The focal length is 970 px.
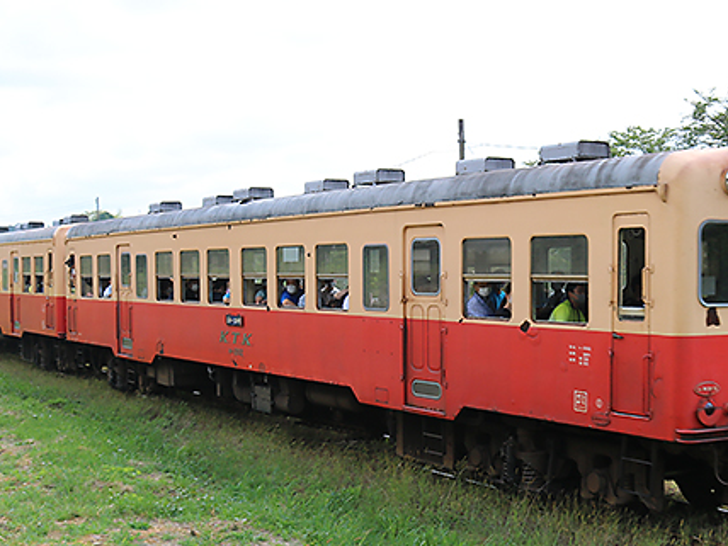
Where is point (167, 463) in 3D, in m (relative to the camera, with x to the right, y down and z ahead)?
(-2.48, 2.44, 12.59)

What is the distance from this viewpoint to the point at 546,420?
920 cm

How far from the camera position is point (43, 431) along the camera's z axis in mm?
14929

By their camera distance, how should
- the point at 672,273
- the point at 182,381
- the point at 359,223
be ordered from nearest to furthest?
the point at 672,273
the point at 359,223
the point at 182,381

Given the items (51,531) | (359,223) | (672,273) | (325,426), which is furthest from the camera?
(325,426)

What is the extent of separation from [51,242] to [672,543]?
17625mm

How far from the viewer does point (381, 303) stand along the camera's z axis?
11.4m

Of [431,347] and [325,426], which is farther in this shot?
[325,426]

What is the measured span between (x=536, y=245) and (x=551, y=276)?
0.38 metres

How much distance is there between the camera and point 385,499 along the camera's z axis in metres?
10.1

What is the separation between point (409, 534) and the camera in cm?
864

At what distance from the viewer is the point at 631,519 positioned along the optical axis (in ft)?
29.0

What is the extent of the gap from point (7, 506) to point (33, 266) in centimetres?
1478

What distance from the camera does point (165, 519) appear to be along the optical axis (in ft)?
32.4

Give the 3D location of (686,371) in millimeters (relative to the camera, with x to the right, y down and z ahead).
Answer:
(2608, 794, 7558)

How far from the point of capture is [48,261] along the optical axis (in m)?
23.0

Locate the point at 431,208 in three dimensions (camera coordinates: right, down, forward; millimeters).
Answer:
(740, -701, 10576)

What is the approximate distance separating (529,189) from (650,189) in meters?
1.59

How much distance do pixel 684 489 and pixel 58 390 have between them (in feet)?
46.5

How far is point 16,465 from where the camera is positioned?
1258 cm

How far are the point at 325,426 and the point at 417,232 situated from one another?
5.15m

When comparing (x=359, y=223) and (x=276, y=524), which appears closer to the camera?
(x=276, y=524)

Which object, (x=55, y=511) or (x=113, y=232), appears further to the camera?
(x=113, y=232)
